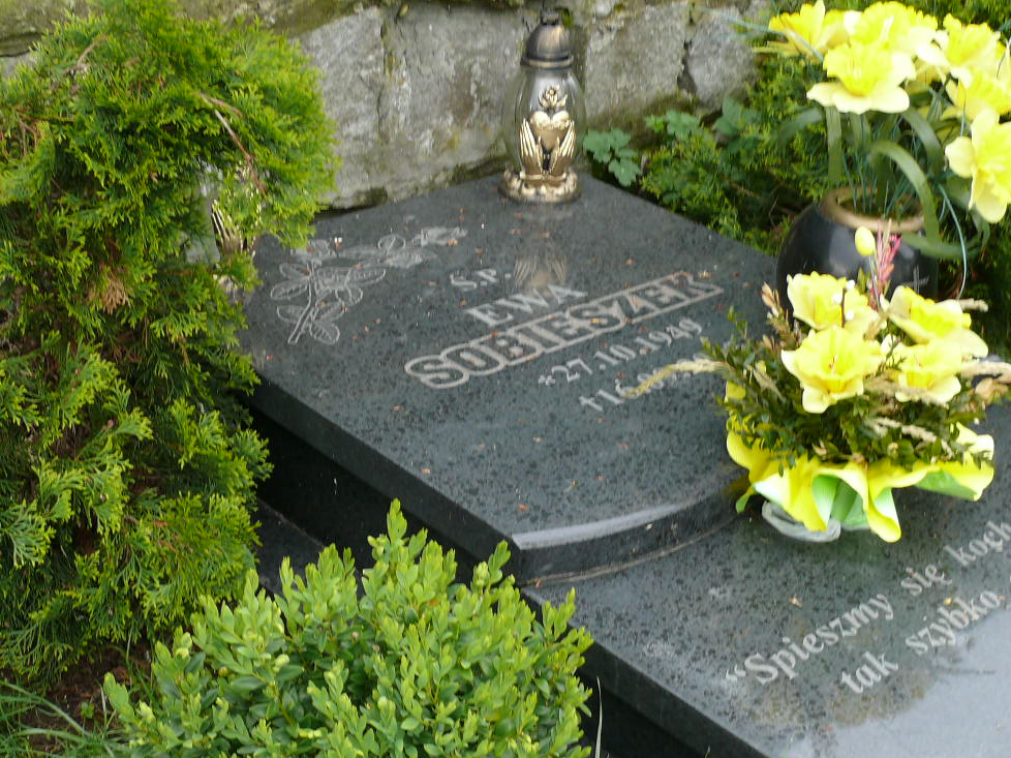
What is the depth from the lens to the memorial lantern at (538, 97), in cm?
260.8
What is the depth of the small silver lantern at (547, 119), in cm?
260.8
